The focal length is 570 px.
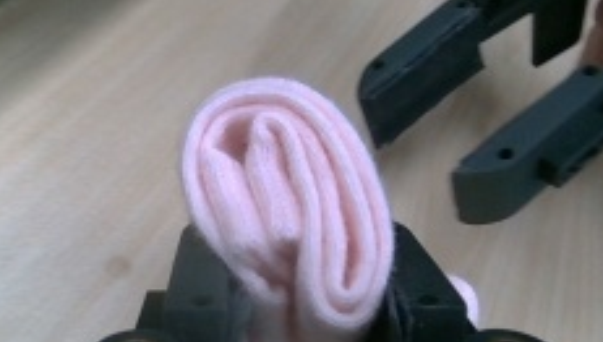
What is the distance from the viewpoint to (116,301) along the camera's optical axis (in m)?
0.129

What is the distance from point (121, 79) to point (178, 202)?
44 mm

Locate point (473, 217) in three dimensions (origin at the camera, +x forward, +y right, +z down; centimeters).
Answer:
(14.6, 4.2, 1.2)

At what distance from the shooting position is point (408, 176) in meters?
0.207

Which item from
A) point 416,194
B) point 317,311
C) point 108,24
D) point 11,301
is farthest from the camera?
point 416,194

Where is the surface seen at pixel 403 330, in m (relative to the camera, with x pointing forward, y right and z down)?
(0.076, 0.014, 0.021)

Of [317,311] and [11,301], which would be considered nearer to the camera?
[317,311]

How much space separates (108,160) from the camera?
0.151 metres

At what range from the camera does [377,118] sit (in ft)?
0.532

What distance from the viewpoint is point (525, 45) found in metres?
0.311

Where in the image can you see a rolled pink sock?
[298, 217]

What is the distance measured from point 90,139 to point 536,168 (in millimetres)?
114

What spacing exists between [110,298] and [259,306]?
0.188 ft

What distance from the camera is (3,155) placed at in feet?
0.448

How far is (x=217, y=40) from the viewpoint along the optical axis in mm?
200

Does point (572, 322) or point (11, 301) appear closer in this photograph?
point (11, 301)

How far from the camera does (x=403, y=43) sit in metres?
0.164
